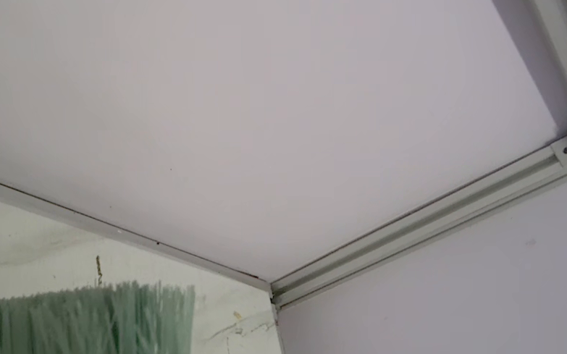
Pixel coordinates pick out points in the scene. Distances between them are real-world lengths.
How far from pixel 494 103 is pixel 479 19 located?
111mm

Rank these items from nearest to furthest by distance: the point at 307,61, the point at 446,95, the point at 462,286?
the point at 307,61 < the point at 446,95 < the point at 462,286

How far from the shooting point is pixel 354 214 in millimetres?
603

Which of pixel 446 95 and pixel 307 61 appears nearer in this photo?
pixel 307 61

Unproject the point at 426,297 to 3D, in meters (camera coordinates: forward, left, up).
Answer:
(0.613, -0.160, -0.134)

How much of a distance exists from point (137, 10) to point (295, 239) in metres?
0.368

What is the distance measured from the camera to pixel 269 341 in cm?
59.4

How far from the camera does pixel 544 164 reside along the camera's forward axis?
0.573 metres

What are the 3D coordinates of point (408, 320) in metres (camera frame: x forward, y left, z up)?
(0.616, -0.141, -0.161)

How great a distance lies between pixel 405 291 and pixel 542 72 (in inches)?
10.67

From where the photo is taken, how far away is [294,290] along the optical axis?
0.692 metres

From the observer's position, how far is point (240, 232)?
0.573 meters

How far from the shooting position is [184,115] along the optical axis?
15.63 inches

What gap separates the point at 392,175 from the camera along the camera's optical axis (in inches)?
21.67

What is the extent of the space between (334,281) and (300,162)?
0.237m

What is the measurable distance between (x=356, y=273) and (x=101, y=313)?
591mm

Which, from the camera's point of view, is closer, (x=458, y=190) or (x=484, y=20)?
(x=484, y=20)

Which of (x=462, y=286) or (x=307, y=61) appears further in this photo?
(x=462, y=286)

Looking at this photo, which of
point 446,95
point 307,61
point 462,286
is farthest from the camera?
point 462,286

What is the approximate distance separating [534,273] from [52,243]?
483 millimetres

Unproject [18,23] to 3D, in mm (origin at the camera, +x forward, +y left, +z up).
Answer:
(293, 171, 93)

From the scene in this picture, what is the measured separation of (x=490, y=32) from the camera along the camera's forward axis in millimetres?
418

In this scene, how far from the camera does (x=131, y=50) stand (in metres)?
0.334
